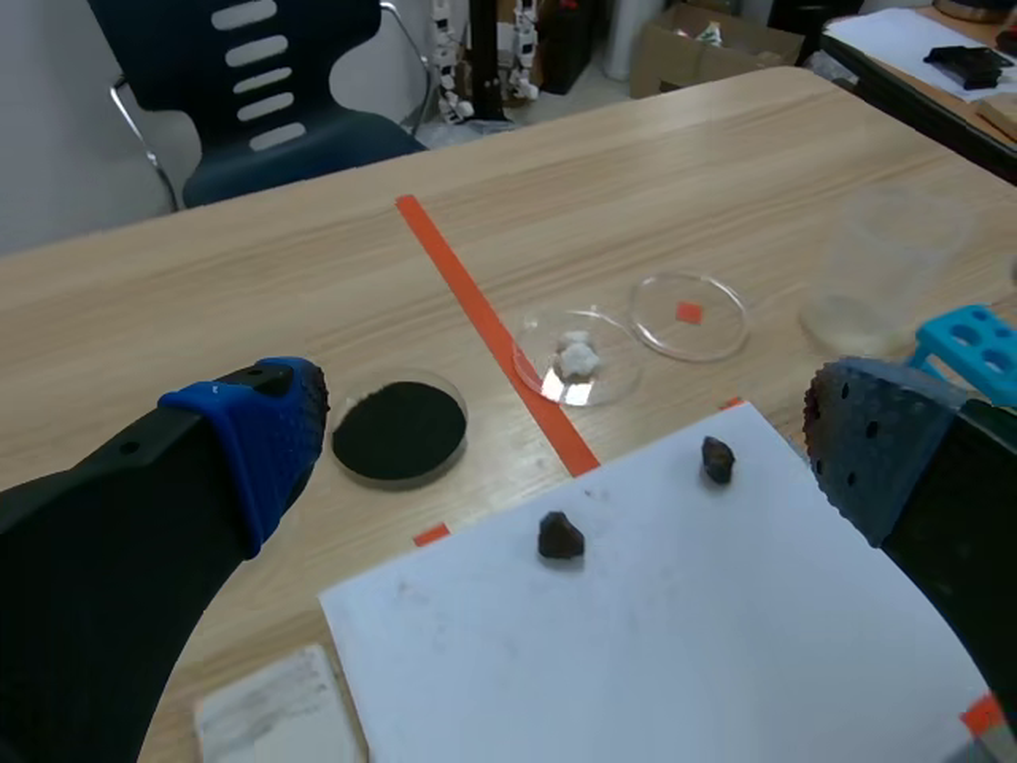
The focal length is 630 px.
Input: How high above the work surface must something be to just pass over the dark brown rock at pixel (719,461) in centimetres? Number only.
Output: 2.0
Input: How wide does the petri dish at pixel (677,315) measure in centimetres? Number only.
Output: 8.9
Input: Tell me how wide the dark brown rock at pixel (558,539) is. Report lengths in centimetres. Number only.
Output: 2.4
